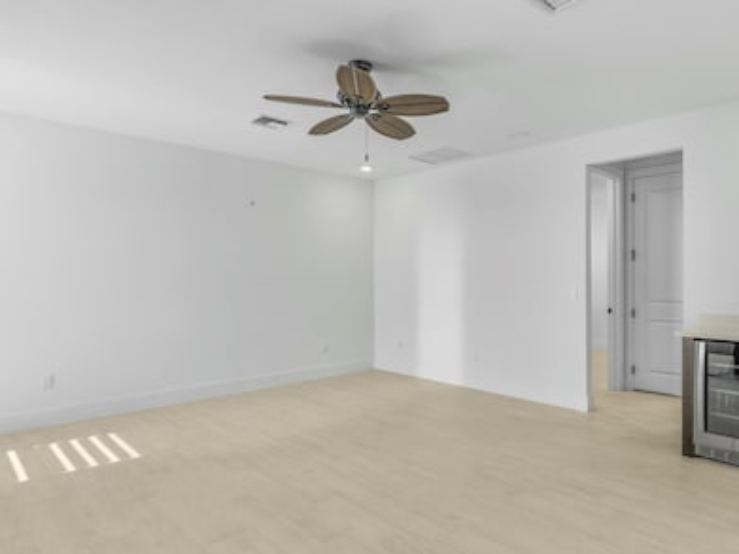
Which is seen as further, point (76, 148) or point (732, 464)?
point (76, 148)

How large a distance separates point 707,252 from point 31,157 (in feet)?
20.0

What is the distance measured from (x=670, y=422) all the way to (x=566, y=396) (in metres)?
1.01

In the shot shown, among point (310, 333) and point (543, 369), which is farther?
point (310, 333)

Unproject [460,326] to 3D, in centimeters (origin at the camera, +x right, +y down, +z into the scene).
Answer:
(118, 62, 625)

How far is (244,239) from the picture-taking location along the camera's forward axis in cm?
632

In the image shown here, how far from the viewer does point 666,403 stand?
5.01 meters

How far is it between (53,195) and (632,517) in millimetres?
5512

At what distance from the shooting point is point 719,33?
107 inches

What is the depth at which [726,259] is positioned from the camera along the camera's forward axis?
3.81 m

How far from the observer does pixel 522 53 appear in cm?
316

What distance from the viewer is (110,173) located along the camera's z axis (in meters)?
5.49

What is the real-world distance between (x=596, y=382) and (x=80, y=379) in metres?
5.81

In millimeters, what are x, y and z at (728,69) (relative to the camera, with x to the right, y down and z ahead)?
(2494, -1443, 3179)

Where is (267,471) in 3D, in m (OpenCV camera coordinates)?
(-0.69, 1.39, 3.71)

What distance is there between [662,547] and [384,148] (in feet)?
14.6

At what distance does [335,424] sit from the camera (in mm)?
4784

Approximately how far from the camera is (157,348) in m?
5.76

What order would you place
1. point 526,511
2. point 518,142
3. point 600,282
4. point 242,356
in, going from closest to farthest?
point 526,511 < point 518,142 < point 242,356 < point 600,282

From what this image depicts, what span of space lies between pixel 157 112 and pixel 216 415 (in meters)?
2.91

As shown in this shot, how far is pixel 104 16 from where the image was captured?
3015 millimetres

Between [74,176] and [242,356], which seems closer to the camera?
[74,176]

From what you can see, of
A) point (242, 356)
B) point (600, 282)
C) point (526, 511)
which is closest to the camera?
point (526, 511)
